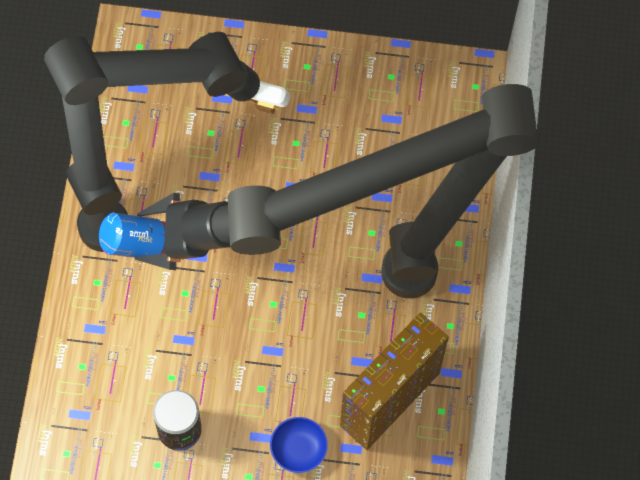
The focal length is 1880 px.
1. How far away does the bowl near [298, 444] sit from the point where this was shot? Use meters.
3.13
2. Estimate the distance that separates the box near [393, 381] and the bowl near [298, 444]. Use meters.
0.25
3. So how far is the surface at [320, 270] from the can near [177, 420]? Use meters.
0.40
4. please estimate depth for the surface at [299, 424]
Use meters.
3.13
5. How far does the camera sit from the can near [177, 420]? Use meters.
3.03
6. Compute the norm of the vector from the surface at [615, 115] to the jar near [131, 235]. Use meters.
1.54
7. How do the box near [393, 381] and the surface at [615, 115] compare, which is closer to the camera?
box near [393, 381]
